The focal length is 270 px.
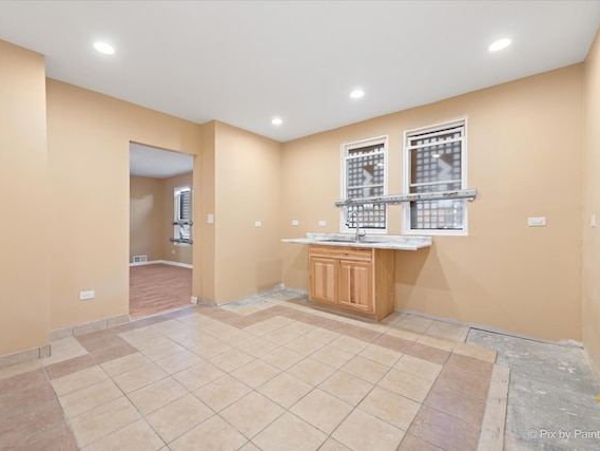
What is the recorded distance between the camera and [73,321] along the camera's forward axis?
3066 millimetres

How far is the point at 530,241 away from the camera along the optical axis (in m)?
3.14

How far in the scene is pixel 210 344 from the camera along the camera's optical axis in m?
2.88

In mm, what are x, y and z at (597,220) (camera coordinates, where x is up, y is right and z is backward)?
(46, 2584, -2483)

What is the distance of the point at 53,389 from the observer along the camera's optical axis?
206 centimetres

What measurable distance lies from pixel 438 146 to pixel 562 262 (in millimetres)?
1908

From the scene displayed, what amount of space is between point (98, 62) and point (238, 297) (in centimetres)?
358

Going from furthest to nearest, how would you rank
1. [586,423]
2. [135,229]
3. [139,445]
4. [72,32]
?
[135,229] > [72,32] > [586,423] > [139,445]

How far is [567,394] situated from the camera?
7.05ft

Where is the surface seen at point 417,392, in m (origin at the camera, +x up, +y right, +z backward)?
(-1.29, 0.90, -2.15)

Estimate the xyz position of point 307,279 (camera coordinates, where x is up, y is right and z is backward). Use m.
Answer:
(-1.00, 0.12, -5.08)

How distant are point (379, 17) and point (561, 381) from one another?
331cm

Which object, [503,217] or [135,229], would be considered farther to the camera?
[135,229]

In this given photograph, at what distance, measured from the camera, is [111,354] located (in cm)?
264

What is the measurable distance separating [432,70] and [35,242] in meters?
4.41

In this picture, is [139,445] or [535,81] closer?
[139,445]

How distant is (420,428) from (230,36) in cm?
333

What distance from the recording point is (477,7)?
214cm

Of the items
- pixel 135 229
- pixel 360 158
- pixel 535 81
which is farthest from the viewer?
pixel 135 229

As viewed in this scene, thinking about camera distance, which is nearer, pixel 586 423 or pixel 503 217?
pixel 586 423

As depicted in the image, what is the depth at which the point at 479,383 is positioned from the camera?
2.27m

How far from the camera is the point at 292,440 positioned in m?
1.64

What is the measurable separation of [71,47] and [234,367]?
3.34m
